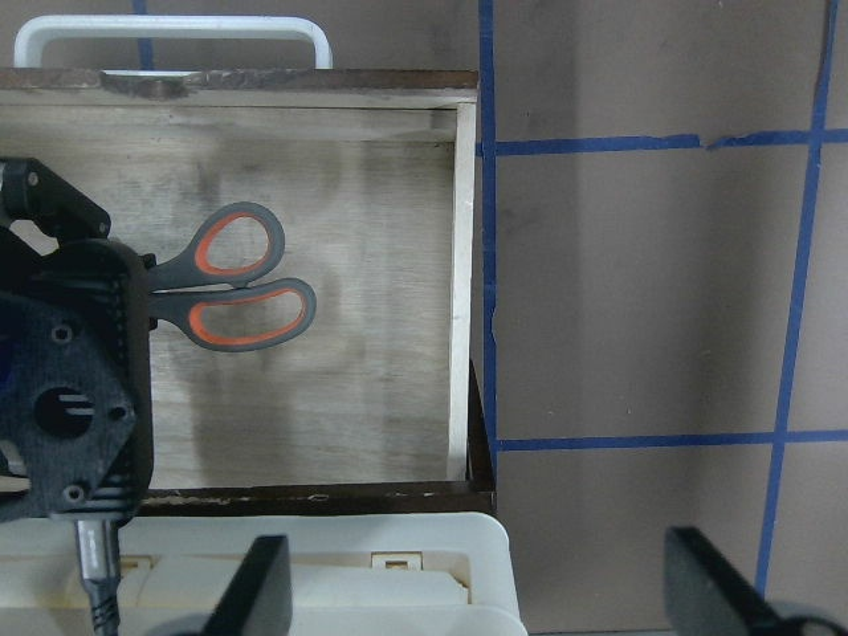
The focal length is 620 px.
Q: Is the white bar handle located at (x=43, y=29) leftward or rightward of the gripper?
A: left
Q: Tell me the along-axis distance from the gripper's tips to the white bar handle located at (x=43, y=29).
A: around 17.9 cm
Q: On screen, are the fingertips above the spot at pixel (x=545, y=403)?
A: no
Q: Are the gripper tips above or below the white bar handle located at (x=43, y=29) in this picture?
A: below
